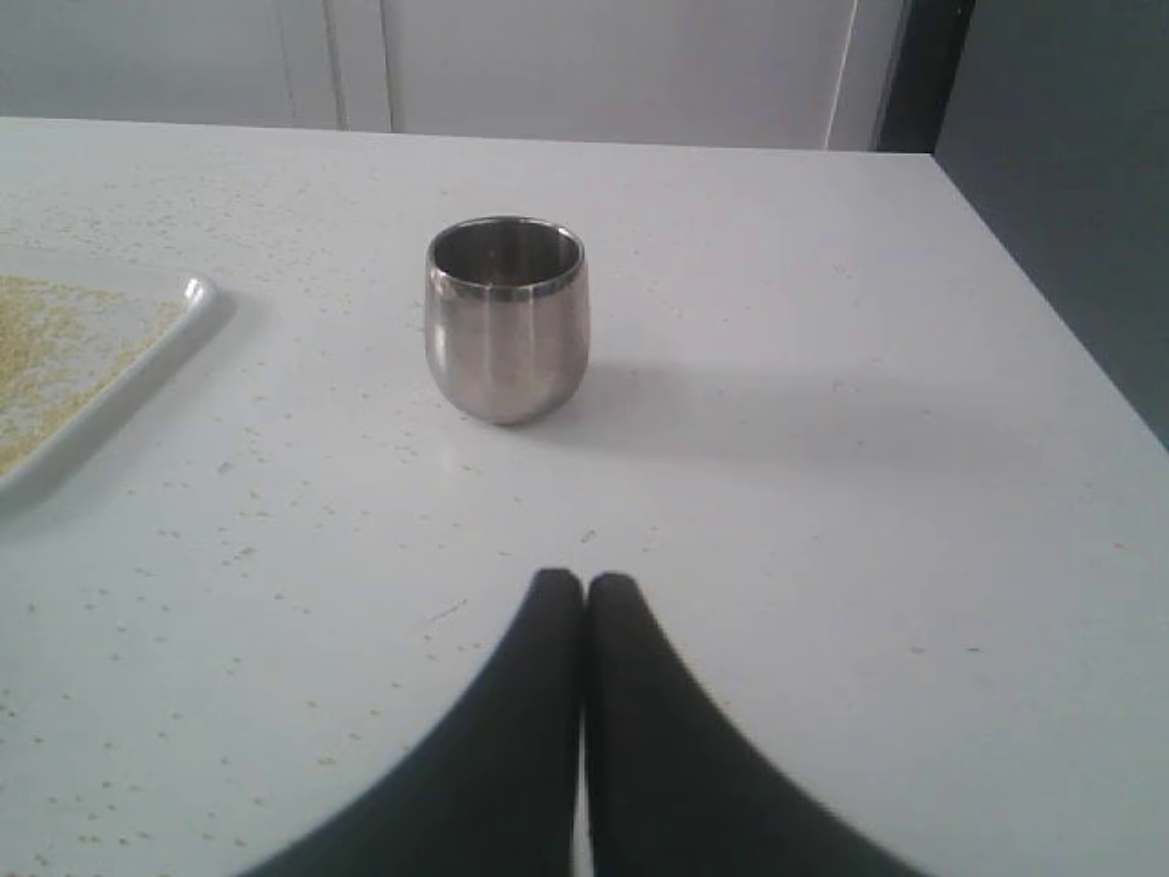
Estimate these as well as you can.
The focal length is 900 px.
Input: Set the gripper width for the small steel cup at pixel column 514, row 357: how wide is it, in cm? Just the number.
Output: 6.9
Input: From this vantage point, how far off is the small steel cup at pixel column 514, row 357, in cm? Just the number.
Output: 37.3
